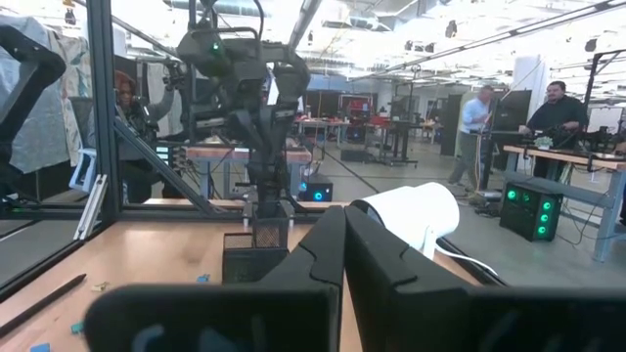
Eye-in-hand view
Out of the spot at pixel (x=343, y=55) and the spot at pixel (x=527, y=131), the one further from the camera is the spot at pixel (x=343, y=55).
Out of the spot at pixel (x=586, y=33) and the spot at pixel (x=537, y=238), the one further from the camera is the spot at pixel (x=586, y=33).
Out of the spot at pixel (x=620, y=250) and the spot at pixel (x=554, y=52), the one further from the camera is the spot at pixel (x=554, y=52).
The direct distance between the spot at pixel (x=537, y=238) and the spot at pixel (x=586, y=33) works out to 2.83m.
